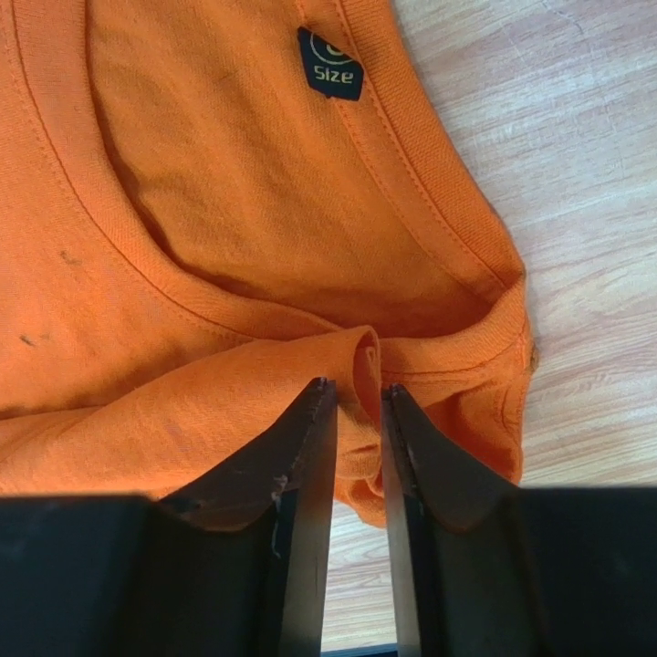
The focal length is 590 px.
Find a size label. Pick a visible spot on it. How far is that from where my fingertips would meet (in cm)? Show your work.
Where the fingertips would meet: at (355, 394), depth ≈ 14.9 cm
Size label: at (330, 64), depth ≈ 14.1 cm
Forward = object depth − fingertip depth = 14.1 − 14.9 = -0.8 cm
Right of the fingertips ≈ -0.6 cm
Down from the fingertips ≈ -8.0 cm
Straight-line distance = √(forward² + right² + down²) = √((-0.8)² + (-0.6)² + (-8.0)²) = 8.1 cm
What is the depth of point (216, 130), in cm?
16.1
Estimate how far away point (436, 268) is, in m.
0.176
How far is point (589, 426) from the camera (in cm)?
21.0
